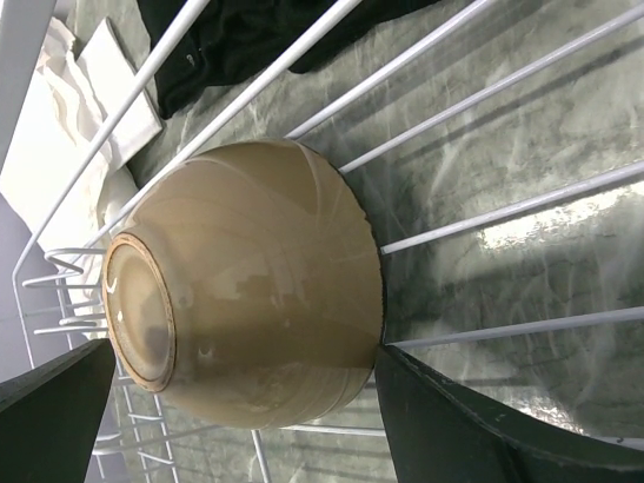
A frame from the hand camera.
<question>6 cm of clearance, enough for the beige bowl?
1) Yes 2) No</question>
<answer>2)</answer>
